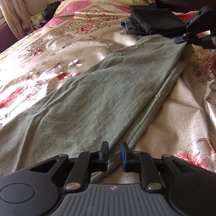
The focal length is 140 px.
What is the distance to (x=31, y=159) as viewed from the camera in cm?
17.2

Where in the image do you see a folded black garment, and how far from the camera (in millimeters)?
[155, 22], 393 millimeters

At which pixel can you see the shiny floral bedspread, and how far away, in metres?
[19, 72], 0.420 metres

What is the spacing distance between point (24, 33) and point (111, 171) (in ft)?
7.432

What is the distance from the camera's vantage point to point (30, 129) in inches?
7.80

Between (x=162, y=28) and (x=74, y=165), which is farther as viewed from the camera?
(x=162, y=28)

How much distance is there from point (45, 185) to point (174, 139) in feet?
0.529

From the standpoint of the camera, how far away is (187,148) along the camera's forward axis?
147mm

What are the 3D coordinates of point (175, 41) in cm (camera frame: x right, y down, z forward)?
(14.9, -15.1, 26.1)

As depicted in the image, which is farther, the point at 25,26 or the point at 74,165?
the point at 25,26

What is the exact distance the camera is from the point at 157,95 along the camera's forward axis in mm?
210

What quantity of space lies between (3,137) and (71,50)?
1.171ft

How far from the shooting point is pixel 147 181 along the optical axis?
6.2cm

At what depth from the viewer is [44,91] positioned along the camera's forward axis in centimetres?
29.4

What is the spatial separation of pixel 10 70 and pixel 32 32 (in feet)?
5.489

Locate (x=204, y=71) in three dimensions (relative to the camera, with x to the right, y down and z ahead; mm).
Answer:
(220, -87, 253)

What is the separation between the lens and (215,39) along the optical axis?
18.7 cm

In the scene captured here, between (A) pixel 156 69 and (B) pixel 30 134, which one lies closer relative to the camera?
(B) pixel 30 134

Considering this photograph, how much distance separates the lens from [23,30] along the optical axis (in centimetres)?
155.0
